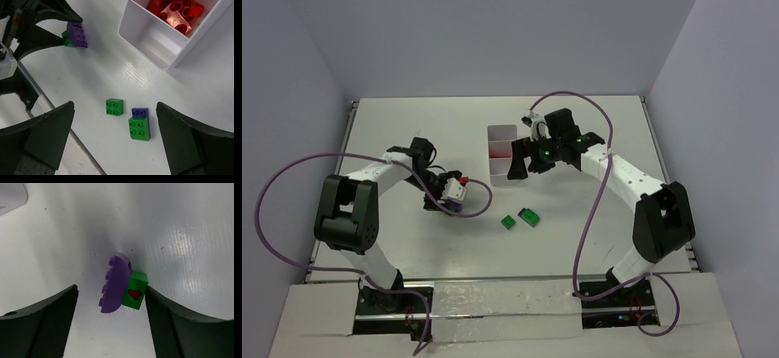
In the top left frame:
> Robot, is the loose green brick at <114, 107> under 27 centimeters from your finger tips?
yes
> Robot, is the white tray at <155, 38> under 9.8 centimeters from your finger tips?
no
